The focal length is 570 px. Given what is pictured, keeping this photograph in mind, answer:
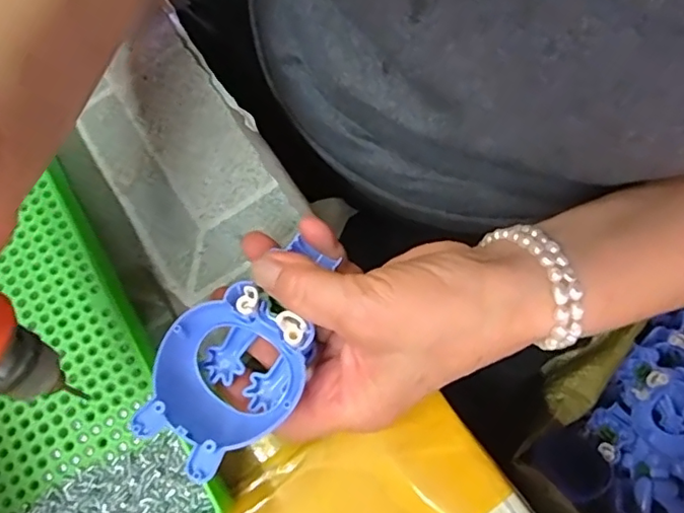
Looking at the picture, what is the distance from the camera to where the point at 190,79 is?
1.090 ft

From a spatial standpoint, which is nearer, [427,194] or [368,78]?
[368,78]

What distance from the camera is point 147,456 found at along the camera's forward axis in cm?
26.0

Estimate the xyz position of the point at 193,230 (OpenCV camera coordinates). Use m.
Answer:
(-0.080, -0.014, 0.308)

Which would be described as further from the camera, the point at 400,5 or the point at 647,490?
the point at 647,490

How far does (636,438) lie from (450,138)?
331 mm

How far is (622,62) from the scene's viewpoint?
0.674ft

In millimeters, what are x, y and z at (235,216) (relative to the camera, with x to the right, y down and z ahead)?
(-58, -22, 310)

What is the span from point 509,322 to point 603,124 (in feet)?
0.283

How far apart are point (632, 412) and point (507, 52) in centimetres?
35.3

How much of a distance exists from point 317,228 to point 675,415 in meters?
0.368

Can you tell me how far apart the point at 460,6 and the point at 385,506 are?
22.0cm

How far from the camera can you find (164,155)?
321 mm

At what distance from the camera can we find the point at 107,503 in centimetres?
25.0

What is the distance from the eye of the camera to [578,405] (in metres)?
0.424

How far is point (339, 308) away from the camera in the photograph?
0.711 ft

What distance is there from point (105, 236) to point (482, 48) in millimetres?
212

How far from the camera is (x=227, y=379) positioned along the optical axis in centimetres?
25.6

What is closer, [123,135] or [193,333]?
[193,333]

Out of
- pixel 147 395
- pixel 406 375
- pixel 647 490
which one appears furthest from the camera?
pixel 647 490

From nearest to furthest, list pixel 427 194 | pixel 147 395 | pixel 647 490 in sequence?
pixel 147 395, pixel 427 194, pixel 647 490

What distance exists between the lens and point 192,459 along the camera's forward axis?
0.218 m

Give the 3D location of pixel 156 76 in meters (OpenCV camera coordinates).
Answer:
(-0.108, -0.105, 0.333)
